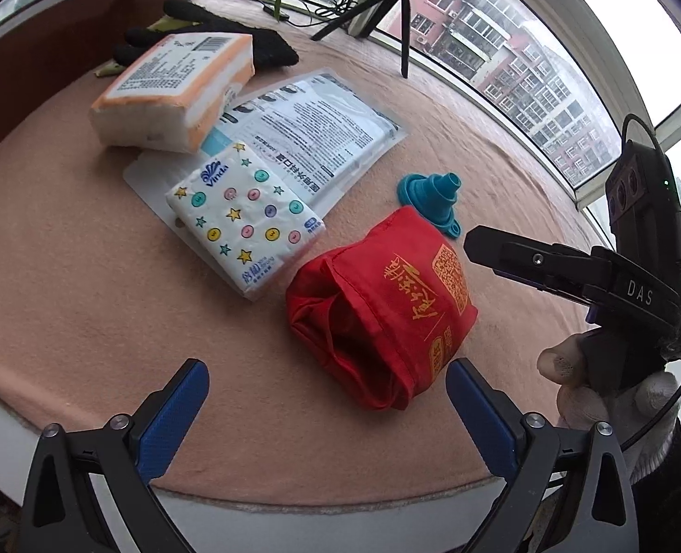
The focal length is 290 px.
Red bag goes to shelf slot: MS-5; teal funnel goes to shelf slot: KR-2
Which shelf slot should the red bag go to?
MS-5
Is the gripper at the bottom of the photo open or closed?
Open
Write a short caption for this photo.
A gripper reaches over a pink cloth-covered surface holding a red bag, tissue packs, a flat packet and a teal funnel by a window.
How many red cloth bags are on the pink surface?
One
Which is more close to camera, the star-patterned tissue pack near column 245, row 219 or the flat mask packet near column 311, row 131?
The star-patterned tissue pack is in front.
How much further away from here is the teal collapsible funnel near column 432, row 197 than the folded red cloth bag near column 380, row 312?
By about 9.7 cm.
